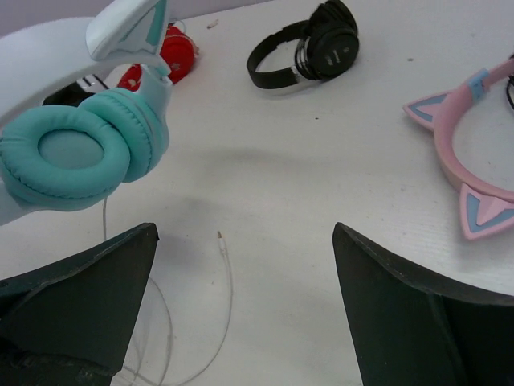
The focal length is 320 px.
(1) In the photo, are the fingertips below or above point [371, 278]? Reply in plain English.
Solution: In the photo, the fingertips are above point [371, 278].
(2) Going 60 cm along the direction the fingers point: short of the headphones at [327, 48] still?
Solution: No
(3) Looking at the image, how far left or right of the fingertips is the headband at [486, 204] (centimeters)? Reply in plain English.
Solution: Seen from the wrist camera, the headband at [486, 204] is offset from the fingertips by 18.3 cm right.
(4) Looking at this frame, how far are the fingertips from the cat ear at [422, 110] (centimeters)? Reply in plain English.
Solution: The cat ear at [422, 110] is located 27.2 cm from the end effector's fingertips.
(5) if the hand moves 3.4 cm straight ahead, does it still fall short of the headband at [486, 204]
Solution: Yes
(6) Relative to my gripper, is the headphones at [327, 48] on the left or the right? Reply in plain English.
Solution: To center on the headphones at [327, 48], the arm must translate right.
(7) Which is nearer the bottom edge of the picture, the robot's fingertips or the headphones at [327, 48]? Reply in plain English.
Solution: The robot's fingertips are closer to the bottom edge than the headphones at [327, 48].
